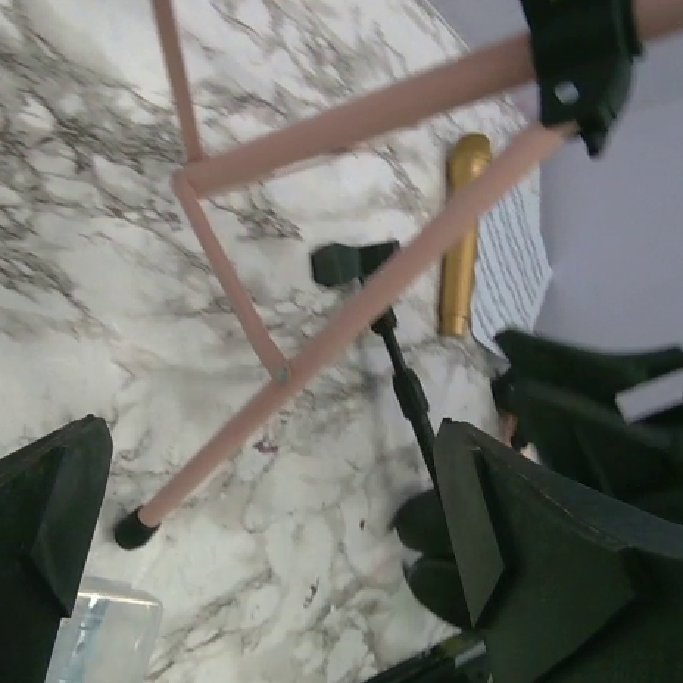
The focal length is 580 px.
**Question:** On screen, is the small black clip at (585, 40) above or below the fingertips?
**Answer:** Above.

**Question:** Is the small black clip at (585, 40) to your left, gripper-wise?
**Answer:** No.

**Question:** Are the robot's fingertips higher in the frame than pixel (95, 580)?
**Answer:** Yes.

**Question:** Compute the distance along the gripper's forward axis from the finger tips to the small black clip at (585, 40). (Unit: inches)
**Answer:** About 4.7 in.

